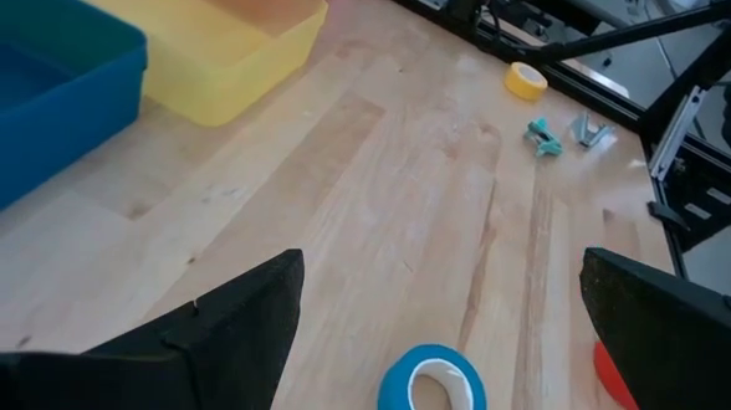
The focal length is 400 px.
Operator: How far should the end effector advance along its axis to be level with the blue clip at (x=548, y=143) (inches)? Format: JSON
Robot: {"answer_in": 15.5}
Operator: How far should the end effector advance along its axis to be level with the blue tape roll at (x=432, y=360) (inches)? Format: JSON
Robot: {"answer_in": 3.9}
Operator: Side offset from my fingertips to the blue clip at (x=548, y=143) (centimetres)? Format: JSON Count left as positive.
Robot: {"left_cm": -17.2}
